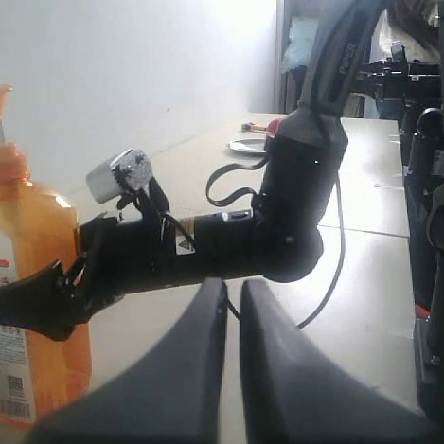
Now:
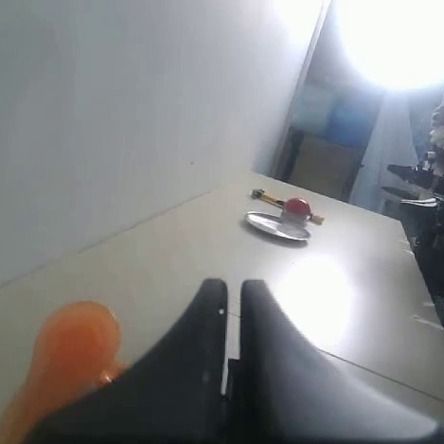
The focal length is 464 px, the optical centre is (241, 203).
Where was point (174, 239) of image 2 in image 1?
[158, 172]
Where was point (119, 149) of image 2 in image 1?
[81, 102]
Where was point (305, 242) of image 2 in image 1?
hidden
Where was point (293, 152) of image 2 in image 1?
[299, 89]
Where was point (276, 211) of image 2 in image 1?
[263, 136]
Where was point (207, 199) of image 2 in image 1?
[196, 140]
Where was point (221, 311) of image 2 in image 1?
on the gripper
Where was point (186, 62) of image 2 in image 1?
[125, 16]
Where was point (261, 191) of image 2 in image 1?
[251, 124]
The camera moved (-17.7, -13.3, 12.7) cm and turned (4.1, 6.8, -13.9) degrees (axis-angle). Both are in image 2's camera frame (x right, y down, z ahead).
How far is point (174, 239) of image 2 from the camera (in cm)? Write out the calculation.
Same point in image 1: (158, 172)
Lens distortion: small
Corrected for the turn = (158, 172) rotated by (-4.1, -6.8, 13.9) degrees = (107, 178)
Shift in x = 107 − 174 = -67 px
Pixels from centre = 107 − 241 = -134 px
Depth = (focal length × move right − pixels from centre × move ahead) / shift = (464 × (-17.7) − (-134) × 12.7) / (-67) = (-8212.8 − (-1701.8)) / (-67) = -6511 / (-67) = 97.2 cm
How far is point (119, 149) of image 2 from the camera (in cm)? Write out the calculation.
Same point in image 1: (81, 102)
Lens distortion: small
Corrected for the turn = (81, 102) rotated by (-4.1, -6.8, 13.9) degrees = (47, 89)
Shift in x = 47 − 119 = -72 px
Pixels from centre = 47 − 241 = -194 px
Depth = (focal length × move right − pixels from centre × move ahead) / shift = (464 × (-17.7) − (-194) × 12.7) / (-72) = (-8212.8 − (-2463.8)) / (-72) = -5749 / (-72) = 79.8 cm
